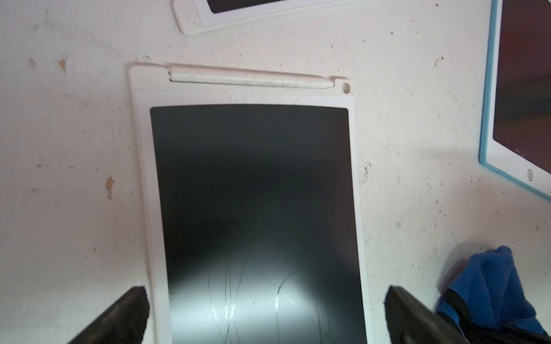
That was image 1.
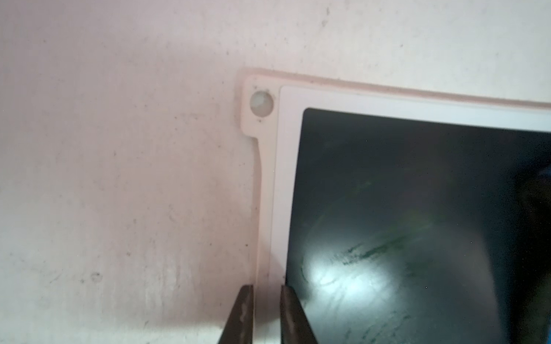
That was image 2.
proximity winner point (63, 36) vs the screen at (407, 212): point (63, 36)
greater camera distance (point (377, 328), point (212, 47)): point (377, 328)
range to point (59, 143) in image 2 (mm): 81
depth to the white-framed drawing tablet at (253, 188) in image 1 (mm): 162
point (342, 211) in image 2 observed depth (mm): 97
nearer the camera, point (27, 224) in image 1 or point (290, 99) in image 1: point (27, 224) in image 1
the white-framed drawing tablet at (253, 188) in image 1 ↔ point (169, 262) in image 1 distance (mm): 64
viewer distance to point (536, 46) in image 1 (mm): 345
